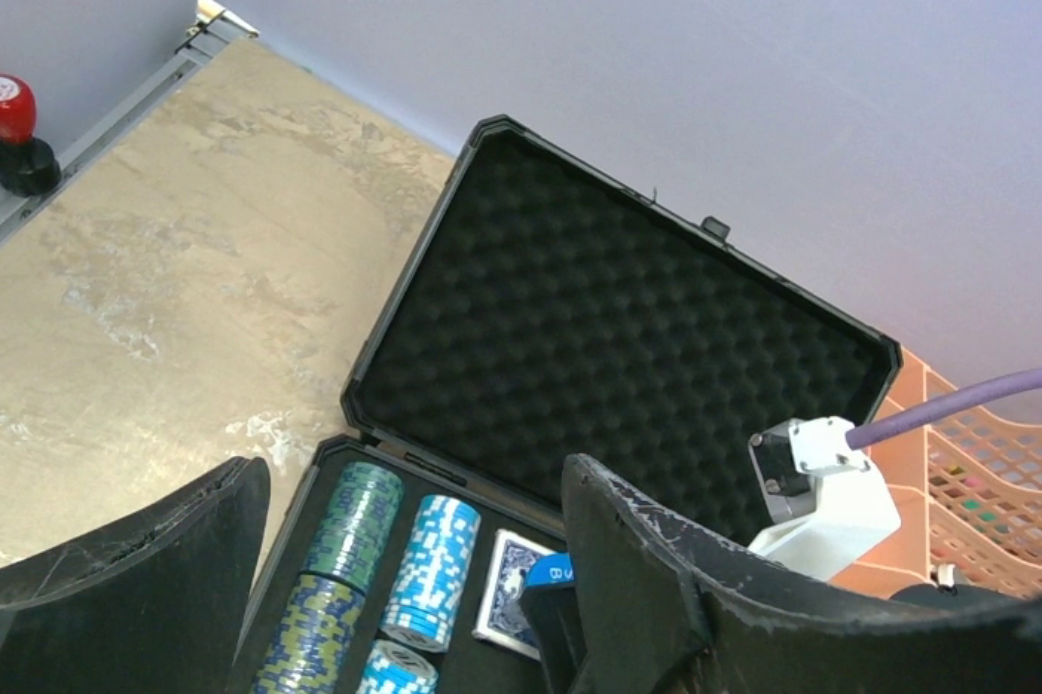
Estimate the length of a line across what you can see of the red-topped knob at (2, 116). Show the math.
Physical span ≈ 4.1 cm
Opposite edges: (2, 75), (2, 140)
Span in the image = 140 − 75 = 65 px
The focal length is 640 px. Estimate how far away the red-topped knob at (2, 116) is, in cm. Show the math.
Depth = focal length × physical span / span in the image = 640 × 4.1 / 65 = 40.4 cm
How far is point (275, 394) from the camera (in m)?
0.439
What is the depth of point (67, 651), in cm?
6.9
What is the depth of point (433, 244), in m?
0.397
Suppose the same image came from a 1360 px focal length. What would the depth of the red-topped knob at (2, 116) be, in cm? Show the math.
Depth = focal length × physical span / span in the image = 1360 × 4.1 / 65 = 85.8 cm
